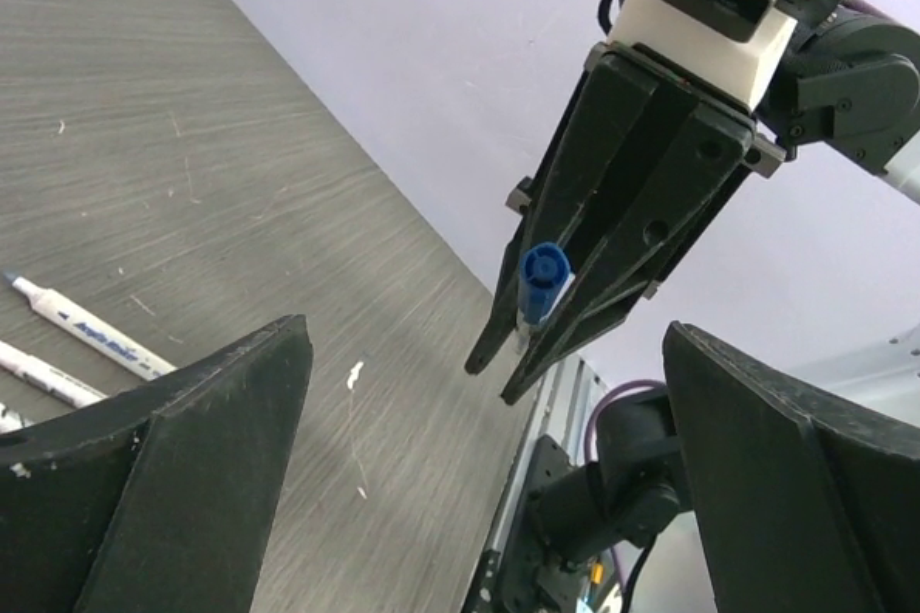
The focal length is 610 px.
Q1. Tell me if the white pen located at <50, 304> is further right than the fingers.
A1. no

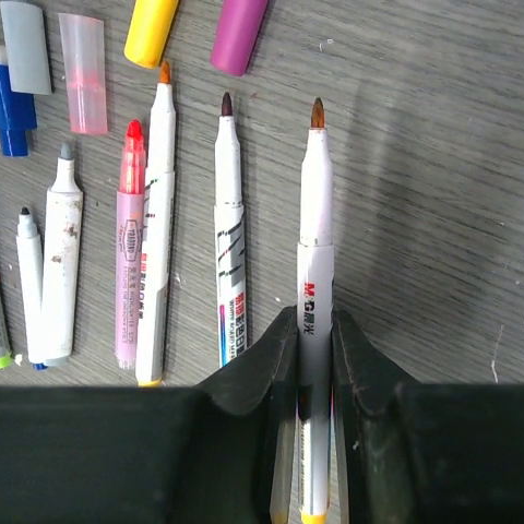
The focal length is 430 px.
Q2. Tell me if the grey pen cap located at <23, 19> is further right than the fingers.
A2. no

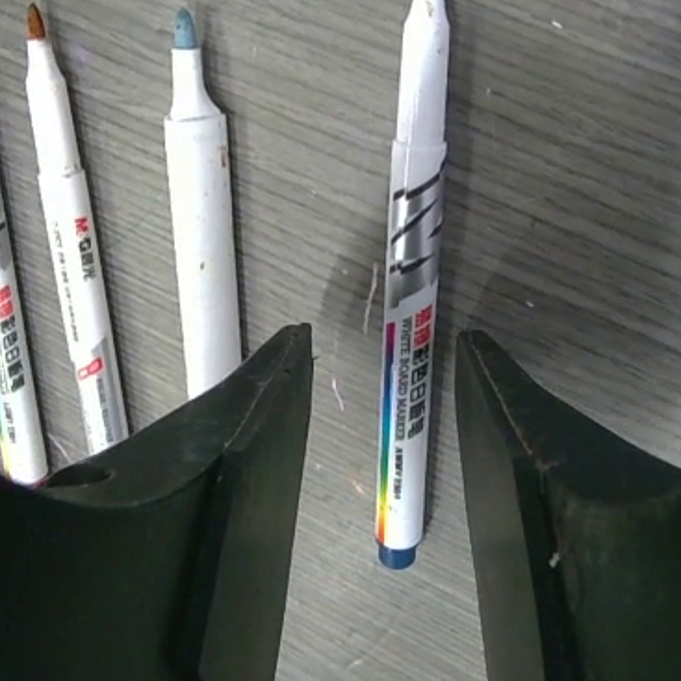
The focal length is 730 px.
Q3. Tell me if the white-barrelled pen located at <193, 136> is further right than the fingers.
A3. no

